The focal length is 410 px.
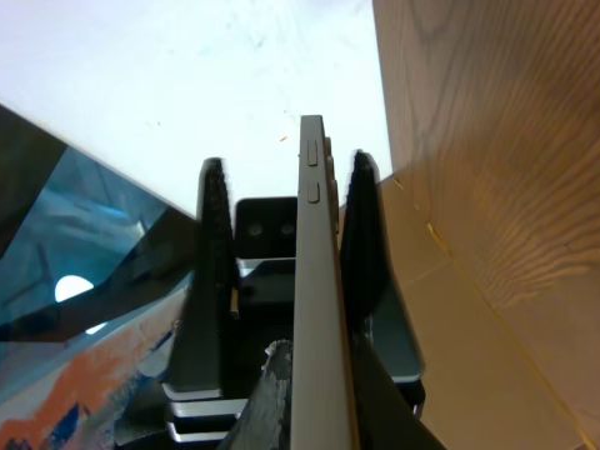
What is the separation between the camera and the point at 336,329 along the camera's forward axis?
3.01 inches

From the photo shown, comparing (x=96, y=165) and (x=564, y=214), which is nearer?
(x=564, y=214)

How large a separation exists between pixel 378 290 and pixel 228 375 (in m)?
0.06

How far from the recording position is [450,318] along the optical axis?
2.592 ft

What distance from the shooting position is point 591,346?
441 millimetres

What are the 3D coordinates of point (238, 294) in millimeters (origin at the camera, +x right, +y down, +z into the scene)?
(-28, 31, 185)

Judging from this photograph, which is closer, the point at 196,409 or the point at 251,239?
the point at 196,409

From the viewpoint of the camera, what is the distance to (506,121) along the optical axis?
1.103ft

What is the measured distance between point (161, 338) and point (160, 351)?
0.03 metres

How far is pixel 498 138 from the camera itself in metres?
0.37

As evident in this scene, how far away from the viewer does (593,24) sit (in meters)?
0.20

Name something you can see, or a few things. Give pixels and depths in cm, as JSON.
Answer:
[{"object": "phone", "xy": [313, 225], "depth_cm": 10.5}]

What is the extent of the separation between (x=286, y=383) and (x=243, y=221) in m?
0.16

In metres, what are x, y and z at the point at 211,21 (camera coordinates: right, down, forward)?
(-0.081, -0.188, 0.374)

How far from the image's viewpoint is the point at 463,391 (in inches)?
29.48

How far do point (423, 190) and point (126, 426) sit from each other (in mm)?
616

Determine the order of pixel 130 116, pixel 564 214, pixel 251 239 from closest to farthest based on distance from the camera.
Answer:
1. pixel 251 239
2. pixel 564 214
3. pixel 130 116

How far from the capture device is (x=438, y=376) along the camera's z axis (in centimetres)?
76.9
